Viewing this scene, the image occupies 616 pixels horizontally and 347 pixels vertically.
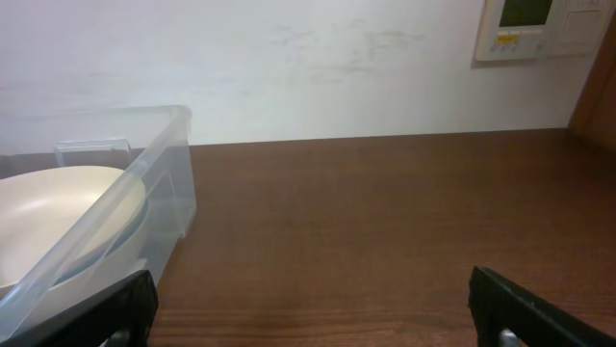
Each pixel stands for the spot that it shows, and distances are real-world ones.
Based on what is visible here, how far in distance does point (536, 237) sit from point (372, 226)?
18.4cm

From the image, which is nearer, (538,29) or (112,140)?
(112,140)

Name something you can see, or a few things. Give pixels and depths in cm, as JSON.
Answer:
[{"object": "white wall panel", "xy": [525, 28], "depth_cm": 53.8}]

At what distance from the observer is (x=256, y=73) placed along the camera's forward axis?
571mm

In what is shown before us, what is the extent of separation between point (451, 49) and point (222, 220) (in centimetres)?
49.1

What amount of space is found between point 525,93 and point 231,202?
23.09 inches

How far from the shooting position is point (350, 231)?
37.4cm

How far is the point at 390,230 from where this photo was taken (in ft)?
1.222

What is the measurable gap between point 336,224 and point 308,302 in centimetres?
11.9

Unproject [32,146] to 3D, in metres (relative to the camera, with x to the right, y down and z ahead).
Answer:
(-0.344, -0.033, 0.389)

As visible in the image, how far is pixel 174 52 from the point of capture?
55.0 centimetres

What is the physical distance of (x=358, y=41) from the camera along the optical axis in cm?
55.1

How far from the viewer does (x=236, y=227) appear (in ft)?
1.278

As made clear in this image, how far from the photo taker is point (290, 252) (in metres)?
0.348

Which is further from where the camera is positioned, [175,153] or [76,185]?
[76,185]

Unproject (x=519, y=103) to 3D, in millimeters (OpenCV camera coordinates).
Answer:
(421, -135, 609)

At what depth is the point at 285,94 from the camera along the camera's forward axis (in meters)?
0.590

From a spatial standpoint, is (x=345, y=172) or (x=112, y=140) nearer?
(x=112, y=140)
